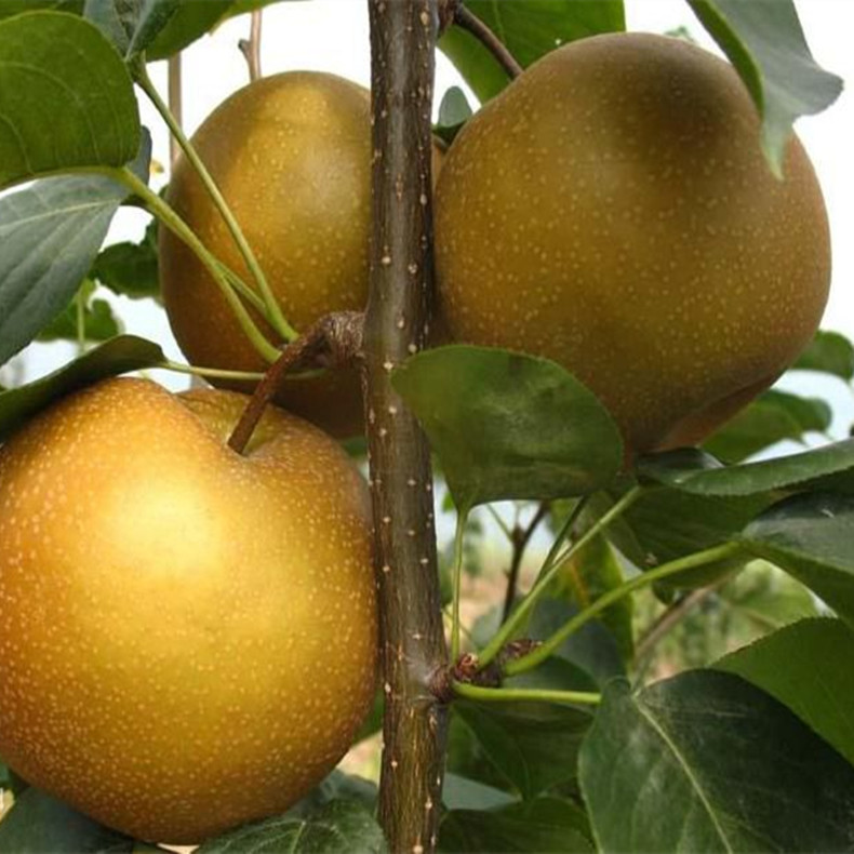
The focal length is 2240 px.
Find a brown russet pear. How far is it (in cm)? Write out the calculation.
Location: (634, 235)
Edge pixels: (497, 98), (776, 377)
Apparent size = √((776 − 497)² + (377 − 98)²) = 395 px
Actual size ≈ 8.6 cm
Distance = focal length × actual size ÷ apparent size = 2240 × 8.6 ÷ 395 = 48.8 cm
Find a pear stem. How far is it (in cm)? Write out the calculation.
Location: (302, 354)
Edge pixels: (228, 439), (358, 312)
Apparent size = √((358 − 228)² + (439 − 312)²) = 182 px
Actual size ≈ 4.1 cm
Distance = focal length × actual size ÷ apparent size = 2240 × 4.1 ÷ 182 = 50.5 cm
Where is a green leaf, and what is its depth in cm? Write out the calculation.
Location: (508, 425)
Edge pixels: (394, 375), (616, 470)
Apparent size = √((616 − 394)² + (470 − 375)²) = 241 px
Actual size ≈ 5.2 cm
Distance = focal length × actual size ÷ apparent size = 2240 × 5.2 ÷ 241 = 48.3 cm
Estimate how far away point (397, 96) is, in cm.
50.3
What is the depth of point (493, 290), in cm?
49.5
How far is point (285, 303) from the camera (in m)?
0.539
